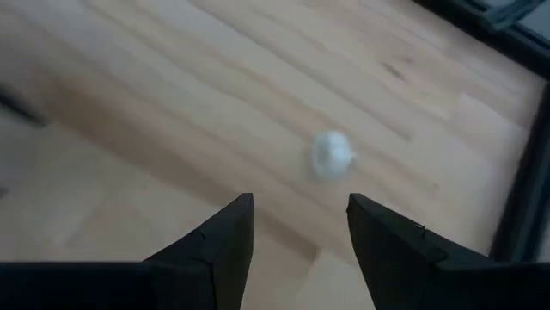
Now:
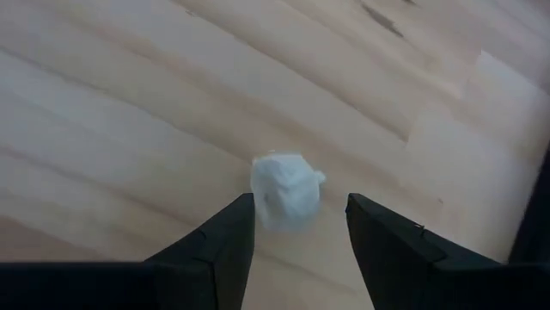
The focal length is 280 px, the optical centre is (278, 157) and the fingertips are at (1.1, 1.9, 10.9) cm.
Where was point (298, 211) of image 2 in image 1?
[336, 171]
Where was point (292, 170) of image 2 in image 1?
[336, 145]
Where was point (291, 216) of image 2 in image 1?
[332, 173]
